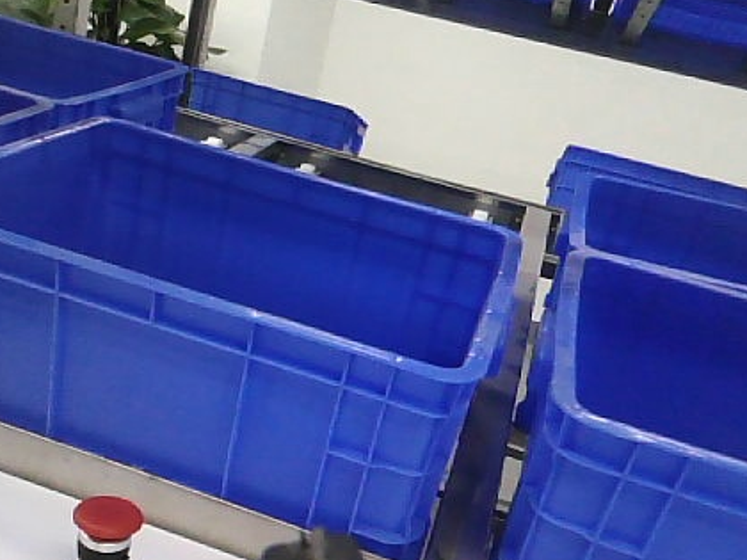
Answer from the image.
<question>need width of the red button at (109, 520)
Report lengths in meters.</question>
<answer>To fit around the red button at (109, 520), the fingers should spread 0.038 m.</answer>
